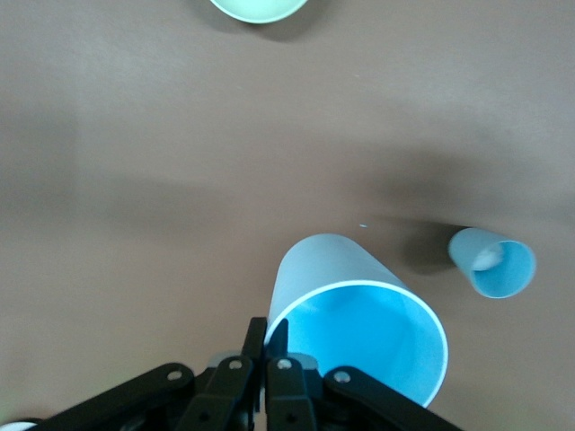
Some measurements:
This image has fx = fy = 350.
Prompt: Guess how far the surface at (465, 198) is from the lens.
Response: 47.5 centimeters.

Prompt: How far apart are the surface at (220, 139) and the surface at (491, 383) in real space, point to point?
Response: 57.4 centimeters.

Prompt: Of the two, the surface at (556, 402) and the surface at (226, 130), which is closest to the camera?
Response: The surface at (226, 130).

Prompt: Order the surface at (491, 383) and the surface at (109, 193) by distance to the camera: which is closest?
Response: The surface at (109, 193).

